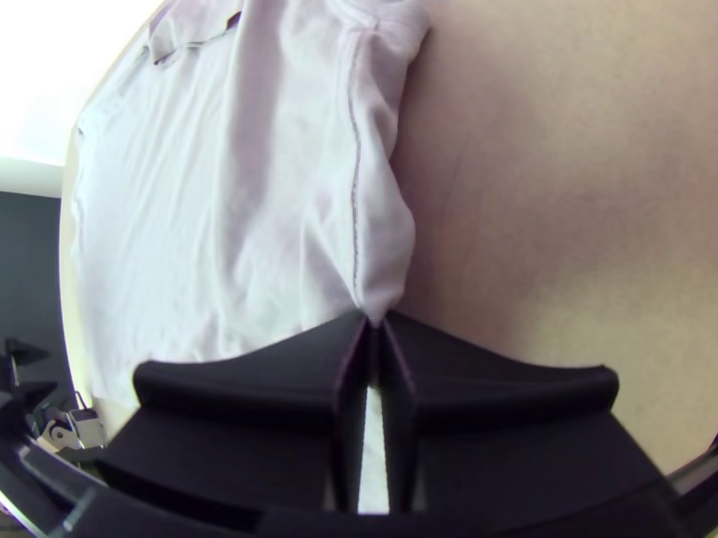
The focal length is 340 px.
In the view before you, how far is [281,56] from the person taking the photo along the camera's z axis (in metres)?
0.163

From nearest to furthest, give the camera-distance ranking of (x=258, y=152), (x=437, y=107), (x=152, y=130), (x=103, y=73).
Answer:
1. (x=437, y=107)
2. (x=258, y=152)
3. (x=152, y=130)
4. (x=103, y=73)

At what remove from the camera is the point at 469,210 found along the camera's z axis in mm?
124

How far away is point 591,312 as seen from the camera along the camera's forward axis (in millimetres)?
101

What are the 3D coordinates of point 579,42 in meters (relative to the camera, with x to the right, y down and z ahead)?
(0.088, -0.088, 0.092)

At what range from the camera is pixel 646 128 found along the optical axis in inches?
3.30

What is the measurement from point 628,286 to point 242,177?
0.186 meters

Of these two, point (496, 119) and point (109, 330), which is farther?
point (109, 330)

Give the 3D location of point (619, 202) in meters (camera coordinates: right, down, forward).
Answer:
(0.091, -0.020, 0.093)

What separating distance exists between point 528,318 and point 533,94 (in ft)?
0.281

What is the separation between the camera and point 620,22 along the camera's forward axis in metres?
0.080

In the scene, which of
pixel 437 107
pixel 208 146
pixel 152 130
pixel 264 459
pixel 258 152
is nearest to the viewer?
pixel 264 459

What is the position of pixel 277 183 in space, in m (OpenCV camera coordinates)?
(-0.041, -0.042, 0.166)

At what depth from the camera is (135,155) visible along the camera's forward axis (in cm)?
29.1

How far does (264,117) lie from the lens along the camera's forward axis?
16.9 cm

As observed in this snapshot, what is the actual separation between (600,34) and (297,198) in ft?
0.515

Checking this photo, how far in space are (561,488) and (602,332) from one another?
0.310 feet

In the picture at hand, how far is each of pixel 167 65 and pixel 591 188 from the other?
374 millimetres

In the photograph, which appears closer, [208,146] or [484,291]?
[484,291]

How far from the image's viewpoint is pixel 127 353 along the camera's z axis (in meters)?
0.311

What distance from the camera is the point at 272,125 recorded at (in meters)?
0.167

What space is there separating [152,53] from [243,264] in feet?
0.910

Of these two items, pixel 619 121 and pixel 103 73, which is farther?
pixel 103 73
